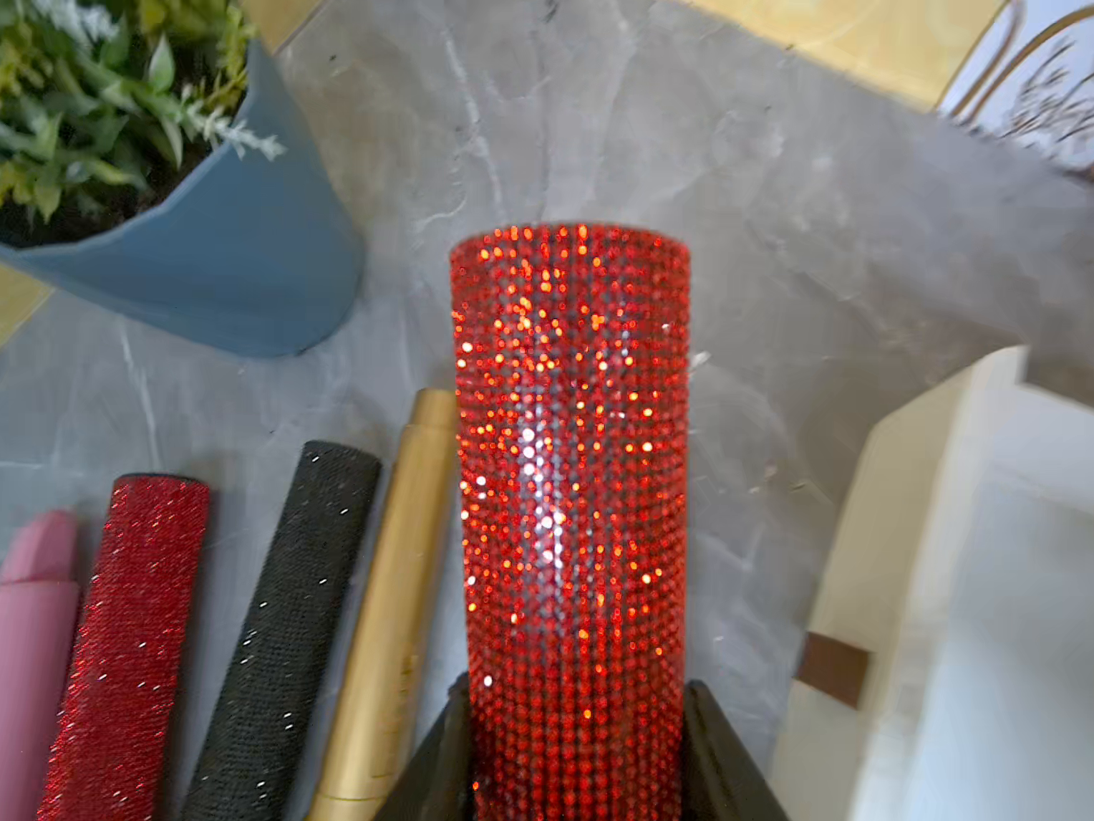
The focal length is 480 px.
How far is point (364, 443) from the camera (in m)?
0.276
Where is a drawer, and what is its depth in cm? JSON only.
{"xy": [986, 595], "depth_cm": 24.1}
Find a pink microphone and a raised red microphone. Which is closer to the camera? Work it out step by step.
Pink microphone: at (6, 654), depth ≈ 21.7 cm
Raised red microphone: at (570, 484), depth ≈ 6.9 cm
Compare the depths: 6.9 < 21.7
Closer: raised red microphone
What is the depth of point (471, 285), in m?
0.074
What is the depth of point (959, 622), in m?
0.239
